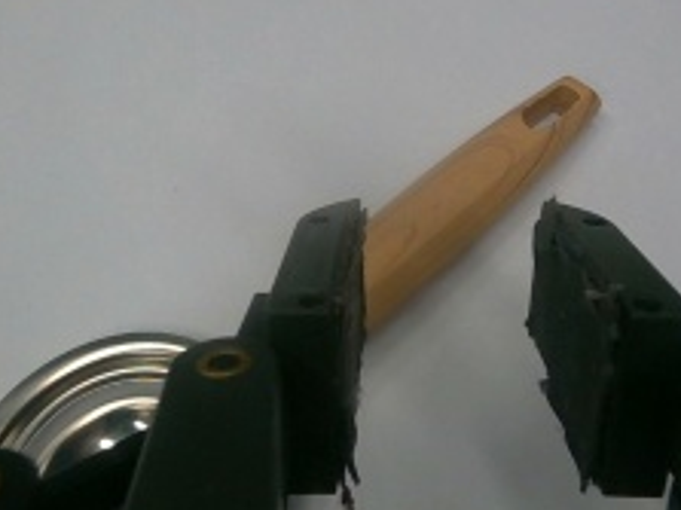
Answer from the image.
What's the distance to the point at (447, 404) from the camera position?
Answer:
The depth is 16.3 cm.
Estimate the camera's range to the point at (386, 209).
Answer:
It's about 17.3 cm away.
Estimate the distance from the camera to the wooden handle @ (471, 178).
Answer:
It's 17.4 cm away.
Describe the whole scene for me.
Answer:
Two dark, worn gripper jaws stand open in the foreground. Behind them, a light brown wooden handle with a slot near its end lies diagonally on a plain pale surface. A shiny, round metal piece with ridged rings is partly visible at the lower left.
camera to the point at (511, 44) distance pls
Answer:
Its depth is about 22.0 cm.
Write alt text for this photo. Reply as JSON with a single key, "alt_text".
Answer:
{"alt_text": "Dark gripper jaws in front of a wooden handle and a shiny round metal piece on a pale surface"}
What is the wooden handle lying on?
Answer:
a plain pale surface
